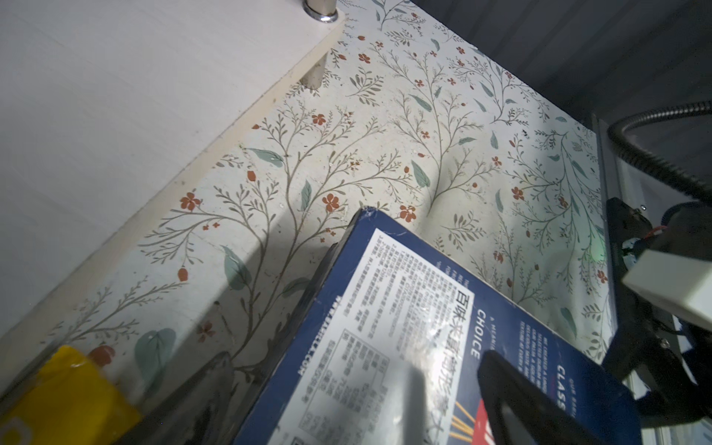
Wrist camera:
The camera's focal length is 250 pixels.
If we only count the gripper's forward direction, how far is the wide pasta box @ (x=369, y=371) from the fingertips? ~0.5cm
